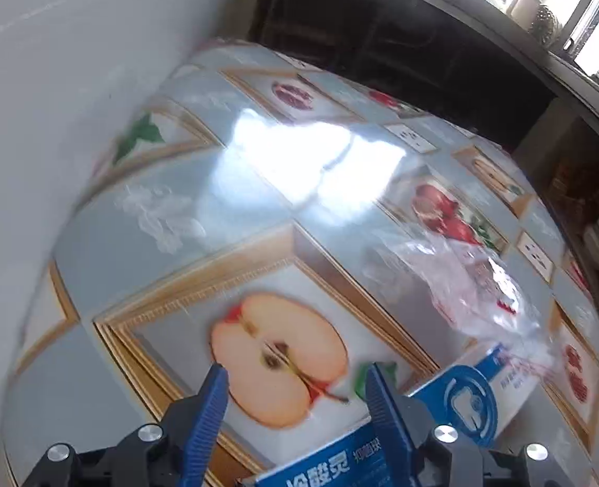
**Question:** Tell me which of the spot at 187,447 and the spot at 284,148 is more distant from the lens.
**Answer:** the spot at 284,148

**Question:** Not the pixel distance, the real one: how far is the spot at 284,148 from the spot at 300,69?
**Answer:** ~23.0 cm

**Question:** From the camera's point of view, is the spot at 430,98 more than 300 cm away?
**Answer:** no

**Question:** Nearer to camera: the spot at 299,371, or the spot at 392,353?
**Answer:** the spot at 299,371

**Question:** Is it more than 41 cm from the camera to the spot at 397,347?
**Answer:** no

**Question:** What's the as-the-crow-flies distance from the spot at 397,347 to the spot at 299,371?
**Answer:** ~6.2 cm

**Question:** Tell me how far into the scene the spot at 300,69 sits, measured from the camera.
**Answer:** ~40.8 cm

